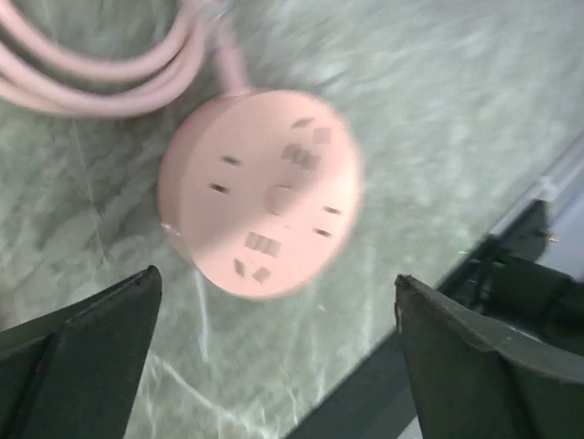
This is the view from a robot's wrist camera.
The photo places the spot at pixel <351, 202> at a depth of 226mm.
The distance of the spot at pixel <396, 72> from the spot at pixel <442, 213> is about 124mm.
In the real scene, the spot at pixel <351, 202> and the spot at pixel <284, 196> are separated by 44mm, point to point.
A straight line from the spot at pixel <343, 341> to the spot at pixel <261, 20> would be 217mm long.
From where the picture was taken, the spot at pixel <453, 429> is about 94mm away.
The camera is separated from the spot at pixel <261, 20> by 201mm.
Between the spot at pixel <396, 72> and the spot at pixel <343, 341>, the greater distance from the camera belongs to the spot at pixel <343, 341>.
